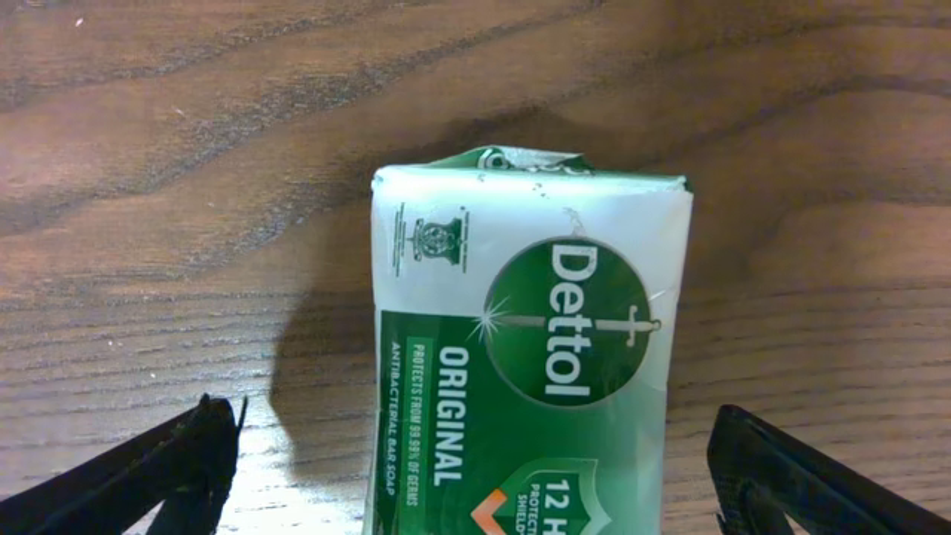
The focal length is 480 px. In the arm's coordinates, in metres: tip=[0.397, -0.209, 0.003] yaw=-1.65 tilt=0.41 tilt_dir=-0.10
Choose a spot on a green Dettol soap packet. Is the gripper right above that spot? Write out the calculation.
Green Dettol soap packet: at (529, 342)
Going straight down, the gripper lands at: (470, 442)
Gap right in the picture ≈ 0.009 m
Gap up in the picture ≈ 0.023 m
Picture right, in the arm's axes = (cos(yaw), sin(yaw)) = (cos(-1.65), sin(-1.65)) = (-0.079, -0.997)
Picture up, in the arm's axes = (-sin(yaw), cos(yaw)) = (0.997, -0.079)
Move = gap right · picture right + gap up · picture up = 0.009 · (-0.079, -0.997) + 0.023 · (0.997, -0.079) = (0.022, -0.011) m
Goal = tip + move = (0.397, -0.209) + (0.022, -0.011) = (0.419, -0.220) m
Distance to move = √(0.022² + (-0.011)²) = 0.025 m
Lined up (within 0.02 m)? 0.025 ≥ 0.02, so no
